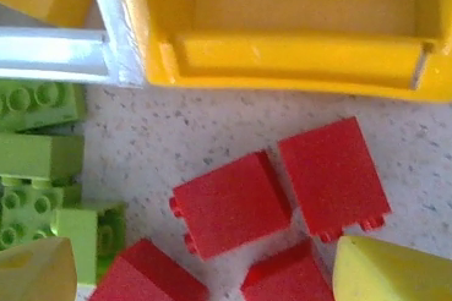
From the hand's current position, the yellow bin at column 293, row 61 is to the right.
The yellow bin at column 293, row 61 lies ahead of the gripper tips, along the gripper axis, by 99 millimetres.
